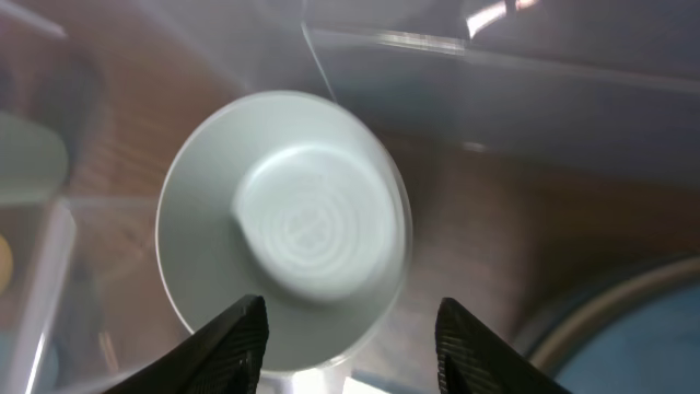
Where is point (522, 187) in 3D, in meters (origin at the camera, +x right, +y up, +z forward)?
(0.091, 0.004, 0.184)

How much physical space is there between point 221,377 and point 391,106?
171 millimetres

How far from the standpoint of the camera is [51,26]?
0.278 m

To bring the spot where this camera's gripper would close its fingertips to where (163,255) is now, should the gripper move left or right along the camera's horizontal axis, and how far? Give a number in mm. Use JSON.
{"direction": "left", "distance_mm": 86}

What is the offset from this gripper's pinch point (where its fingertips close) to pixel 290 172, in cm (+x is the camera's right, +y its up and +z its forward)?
(-3.0, 4.7, 9.7)

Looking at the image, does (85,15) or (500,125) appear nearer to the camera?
(500,125)

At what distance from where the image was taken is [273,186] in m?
0.194

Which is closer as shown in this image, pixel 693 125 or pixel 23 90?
pixel 693 125

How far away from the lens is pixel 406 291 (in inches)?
7.68

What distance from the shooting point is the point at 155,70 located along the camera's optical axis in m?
0.250

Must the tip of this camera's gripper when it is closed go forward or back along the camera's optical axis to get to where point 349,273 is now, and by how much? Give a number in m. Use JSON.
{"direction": "forward", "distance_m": 0.088}

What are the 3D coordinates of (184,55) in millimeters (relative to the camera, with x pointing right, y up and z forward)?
(-113, 97, 245)

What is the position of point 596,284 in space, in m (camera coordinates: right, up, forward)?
(0.122, -0.043, 0.171)

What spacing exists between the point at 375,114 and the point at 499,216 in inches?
3.48

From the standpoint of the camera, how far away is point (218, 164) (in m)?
0.181

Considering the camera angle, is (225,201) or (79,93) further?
(79,93)

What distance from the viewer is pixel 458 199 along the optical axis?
0.192 metres

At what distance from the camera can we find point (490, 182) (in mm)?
188

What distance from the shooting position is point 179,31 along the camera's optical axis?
247 millimetres

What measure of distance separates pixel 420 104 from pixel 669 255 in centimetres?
14.1

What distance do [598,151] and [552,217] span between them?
40 mm

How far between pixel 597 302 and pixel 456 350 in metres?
0.131

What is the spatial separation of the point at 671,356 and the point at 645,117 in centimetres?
11.1

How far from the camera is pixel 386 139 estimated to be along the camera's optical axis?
0.670ft

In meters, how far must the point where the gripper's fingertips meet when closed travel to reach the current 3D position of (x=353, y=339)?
0.065
